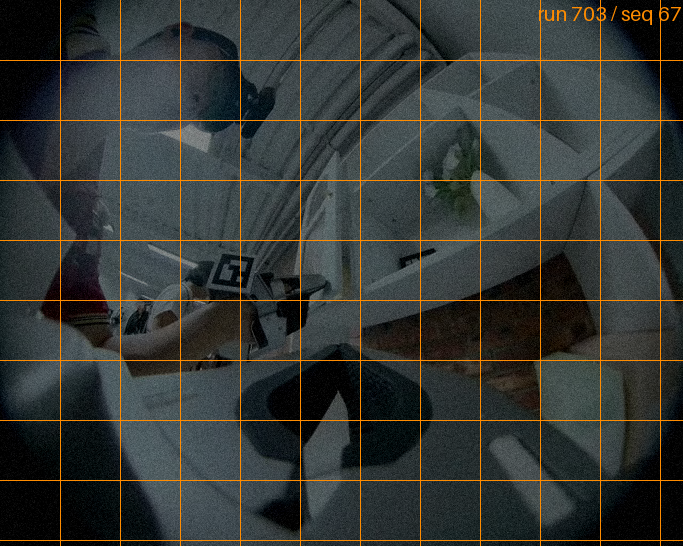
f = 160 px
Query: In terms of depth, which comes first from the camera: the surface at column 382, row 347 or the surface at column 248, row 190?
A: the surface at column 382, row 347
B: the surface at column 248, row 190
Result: A: the surface at column 382, row 347
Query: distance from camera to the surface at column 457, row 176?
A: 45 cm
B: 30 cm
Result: B: 30 cm
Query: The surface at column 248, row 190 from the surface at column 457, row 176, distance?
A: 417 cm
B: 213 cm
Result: B: 213 cm
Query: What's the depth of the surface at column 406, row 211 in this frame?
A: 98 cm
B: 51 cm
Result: B: 51 cm
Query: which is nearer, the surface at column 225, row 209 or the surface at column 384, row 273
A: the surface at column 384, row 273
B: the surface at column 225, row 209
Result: A: the surface at column 384, row 273
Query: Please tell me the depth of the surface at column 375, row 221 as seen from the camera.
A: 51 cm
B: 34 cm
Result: A: 51 cm
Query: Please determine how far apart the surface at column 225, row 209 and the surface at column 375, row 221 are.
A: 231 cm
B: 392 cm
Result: A: 231 cm
